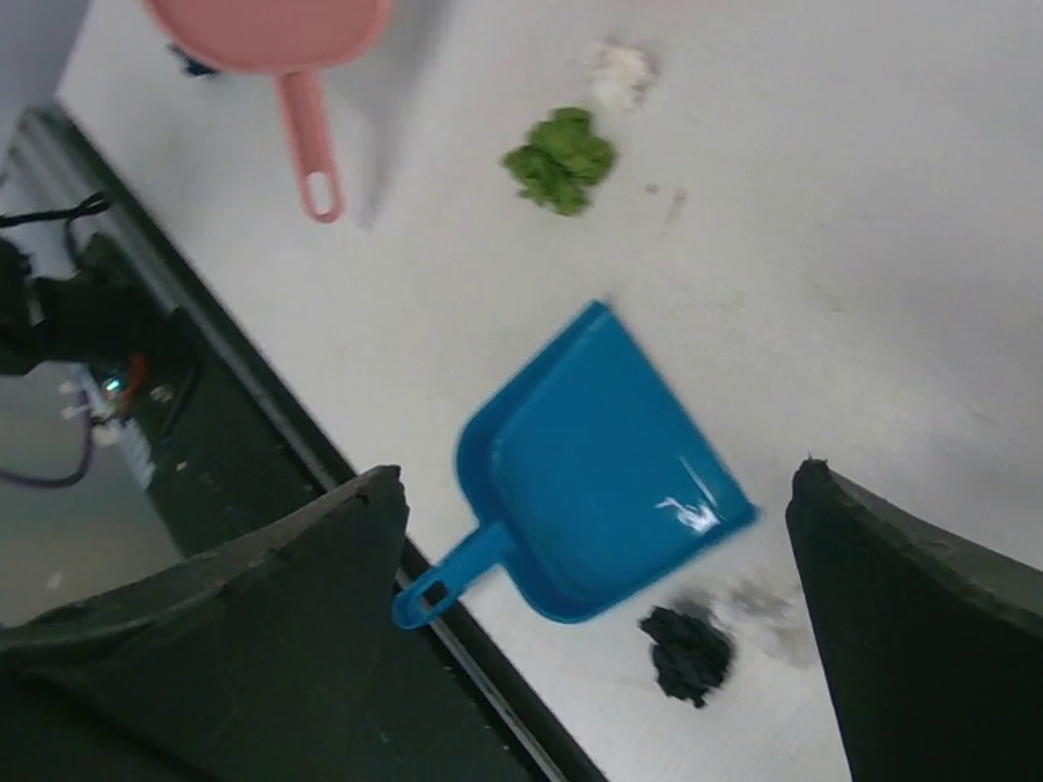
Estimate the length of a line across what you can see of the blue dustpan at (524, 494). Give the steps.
Actual size: about 11.5 cm
Endpoints: (471, 420), (606, 608)
Apparent size = sqrt((606 - 471)^2 + (608 - 420)^2) = 231 px
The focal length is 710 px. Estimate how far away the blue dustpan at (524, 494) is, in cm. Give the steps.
Depth = focal length * actual size / apparent size = 710 * 11.5 / 231 = 35.3 cm
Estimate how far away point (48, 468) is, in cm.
61.7
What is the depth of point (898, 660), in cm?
9.4
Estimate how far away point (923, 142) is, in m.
0.278
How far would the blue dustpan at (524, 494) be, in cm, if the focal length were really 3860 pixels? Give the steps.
Depth = focal length * actual size / apparent size = 3860 * 11.5 / 231 = 192.2 cm
